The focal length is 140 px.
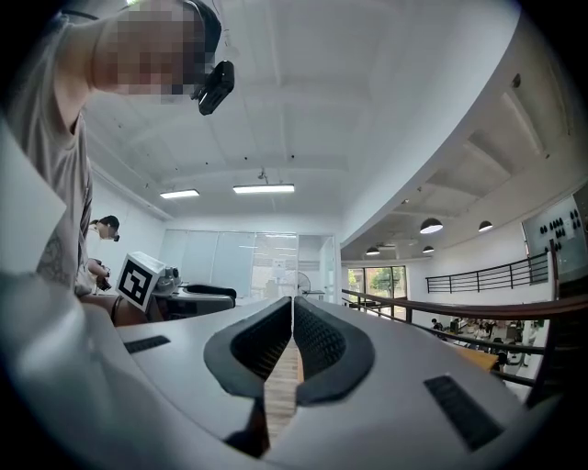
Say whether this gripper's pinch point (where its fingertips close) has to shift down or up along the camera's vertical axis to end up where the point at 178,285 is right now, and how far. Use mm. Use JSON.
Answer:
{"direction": "down", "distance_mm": 42}

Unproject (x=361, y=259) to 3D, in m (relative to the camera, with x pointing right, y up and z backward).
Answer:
(2.756, -1.161, -5.423)

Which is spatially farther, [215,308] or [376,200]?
[376,200]

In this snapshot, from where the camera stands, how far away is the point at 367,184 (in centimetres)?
199.9

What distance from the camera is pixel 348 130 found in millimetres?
2137

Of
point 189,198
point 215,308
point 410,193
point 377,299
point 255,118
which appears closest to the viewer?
point 215,308

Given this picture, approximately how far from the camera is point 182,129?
198.8 cm

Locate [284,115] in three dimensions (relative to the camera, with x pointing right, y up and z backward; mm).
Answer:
(-191, 2005, -1977)

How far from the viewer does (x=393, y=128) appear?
1180mm

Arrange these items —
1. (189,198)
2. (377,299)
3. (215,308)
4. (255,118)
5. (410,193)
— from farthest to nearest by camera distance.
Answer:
(189,198)
(255,118)
(377,299)
(410,193)
(215,308)

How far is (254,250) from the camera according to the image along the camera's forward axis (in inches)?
131.77

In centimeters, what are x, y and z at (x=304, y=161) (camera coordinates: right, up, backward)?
(20.0, 155.1, -285.9)

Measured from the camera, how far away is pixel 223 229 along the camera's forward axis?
3.54 m

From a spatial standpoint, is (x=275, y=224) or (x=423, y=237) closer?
(x=275, y=224)

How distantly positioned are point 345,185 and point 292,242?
74.12 inches

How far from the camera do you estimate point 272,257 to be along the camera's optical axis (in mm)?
3287

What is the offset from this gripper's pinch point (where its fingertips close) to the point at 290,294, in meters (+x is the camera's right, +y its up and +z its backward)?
(-0.099, -1.373, -2.889)

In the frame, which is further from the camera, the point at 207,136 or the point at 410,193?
the point at 207,136

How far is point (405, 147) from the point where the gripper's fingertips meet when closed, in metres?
1.72

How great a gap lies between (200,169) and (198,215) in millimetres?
1418

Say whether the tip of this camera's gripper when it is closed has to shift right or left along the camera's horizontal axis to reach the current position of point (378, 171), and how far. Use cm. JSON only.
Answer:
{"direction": "right", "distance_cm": 114.8}

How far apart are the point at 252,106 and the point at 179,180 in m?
3.05

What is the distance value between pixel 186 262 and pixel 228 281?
1436mm

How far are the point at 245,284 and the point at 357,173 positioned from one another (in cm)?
338.3

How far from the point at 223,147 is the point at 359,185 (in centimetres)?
287.8

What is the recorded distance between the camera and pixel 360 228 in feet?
7.59

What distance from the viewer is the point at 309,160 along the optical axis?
2833 millimetres
